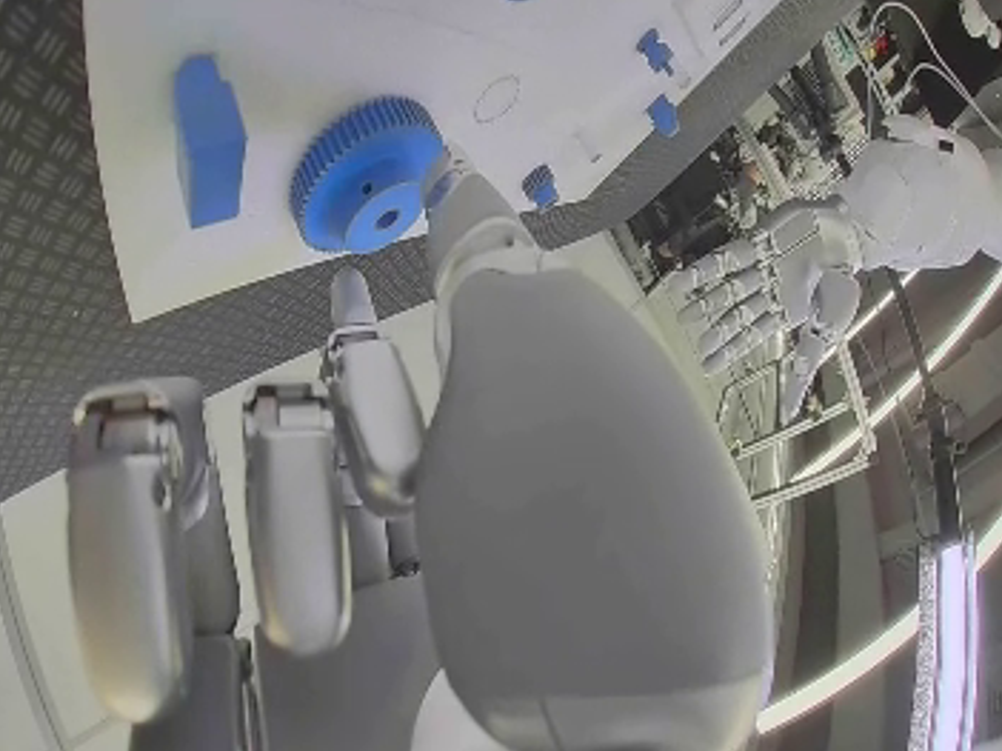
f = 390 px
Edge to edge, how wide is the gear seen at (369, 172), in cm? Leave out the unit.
5.5

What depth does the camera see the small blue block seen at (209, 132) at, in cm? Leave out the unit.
6.4

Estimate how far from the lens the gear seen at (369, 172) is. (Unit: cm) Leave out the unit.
12.2

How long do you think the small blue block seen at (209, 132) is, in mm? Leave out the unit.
33

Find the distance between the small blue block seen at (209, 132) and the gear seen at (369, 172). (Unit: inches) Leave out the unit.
2.5

